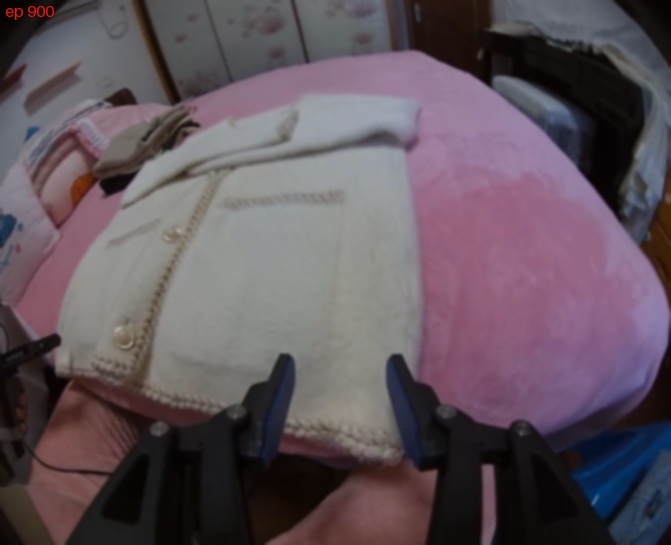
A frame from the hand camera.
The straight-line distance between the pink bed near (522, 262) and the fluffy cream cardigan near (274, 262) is 20.4 centimeters.
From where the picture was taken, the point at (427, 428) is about 6.7 centimeters away.
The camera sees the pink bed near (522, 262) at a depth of 17.7 centimeters.
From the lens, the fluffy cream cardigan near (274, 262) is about 21.7 centimeters away.
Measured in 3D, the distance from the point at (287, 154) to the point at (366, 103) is 20.2 centimeters.
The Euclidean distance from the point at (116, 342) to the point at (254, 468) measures 22.7 centimeters.
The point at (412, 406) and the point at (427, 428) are 1.1 centimeters apart.
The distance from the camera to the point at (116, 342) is 18.5 centimeters.
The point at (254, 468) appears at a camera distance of 5.7 centimeters.
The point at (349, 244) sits 21.3 centimeters from the camera.
